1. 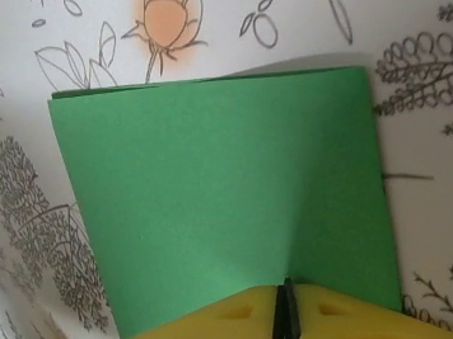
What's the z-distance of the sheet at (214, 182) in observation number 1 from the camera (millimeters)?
100
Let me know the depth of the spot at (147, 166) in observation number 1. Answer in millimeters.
115
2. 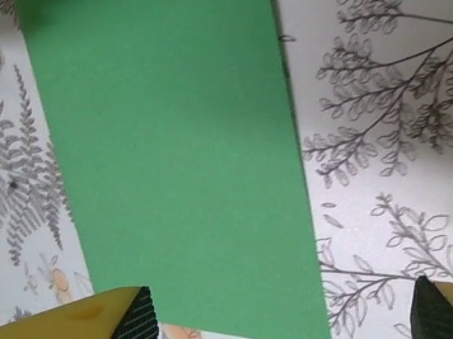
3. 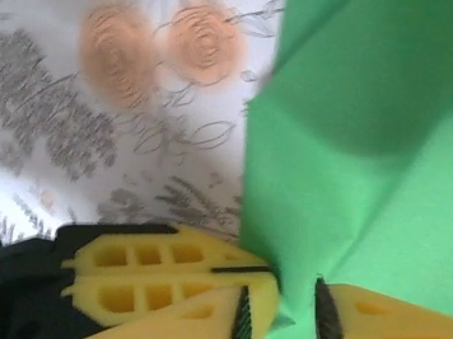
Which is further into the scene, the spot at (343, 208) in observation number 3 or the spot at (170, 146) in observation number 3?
spot at (170, 146) in observation number 3
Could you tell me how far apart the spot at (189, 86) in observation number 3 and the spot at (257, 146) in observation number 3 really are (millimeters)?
34
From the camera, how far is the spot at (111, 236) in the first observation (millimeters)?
140
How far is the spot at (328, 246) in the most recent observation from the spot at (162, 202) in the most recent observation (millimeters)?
74
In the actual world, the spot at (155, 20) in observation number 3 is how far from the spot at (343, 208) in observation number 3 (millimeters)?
90
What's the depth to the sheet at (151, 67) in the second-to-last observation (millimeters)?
152
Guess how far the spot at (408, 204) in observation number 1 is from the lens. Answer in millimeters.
71
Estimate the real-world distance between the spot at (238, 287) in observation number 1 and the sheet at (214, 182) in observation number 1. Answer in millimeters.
24
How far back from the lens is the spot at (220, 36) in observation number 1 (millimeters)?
86
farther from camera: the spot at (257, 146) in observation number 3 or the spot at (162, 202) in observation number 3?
spot at (162, 202) in observation number 3
